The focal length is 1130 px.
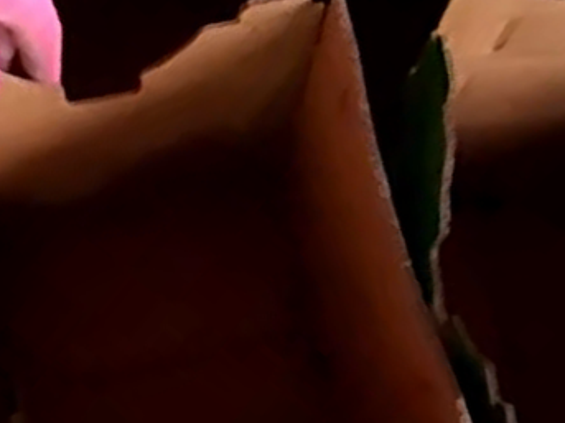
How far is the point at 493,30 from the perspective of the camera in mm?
531

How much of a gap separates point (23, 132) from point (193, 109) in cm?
8.7

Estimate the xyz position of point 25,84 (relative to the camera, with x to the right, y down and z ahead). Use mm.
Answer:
(-117, -58, 510)

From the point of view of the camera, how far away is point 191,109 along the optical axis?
0.573 meters

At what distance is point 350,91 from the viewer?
1.626 feet

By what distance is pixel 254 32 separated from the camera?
0.511 m

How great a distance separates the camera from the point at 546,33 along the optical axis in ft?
1.765

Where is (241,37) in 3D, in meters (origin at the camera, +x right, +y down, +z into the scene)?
(-0.019, -0.078, 0.511)

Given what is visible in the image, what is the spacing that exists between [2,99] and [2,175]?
0.088m

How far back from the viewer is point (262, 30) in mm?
511

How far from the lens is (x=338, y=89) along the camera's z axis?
1.644 feet

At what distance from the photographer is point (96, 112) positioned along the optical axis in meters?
0.547

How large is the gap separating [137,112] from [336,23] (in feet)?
0.393

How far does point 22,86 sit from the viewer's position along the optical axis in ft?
1.671

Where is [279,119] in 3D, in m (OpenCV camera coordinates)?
(-0.002, -0.049, 0.607)
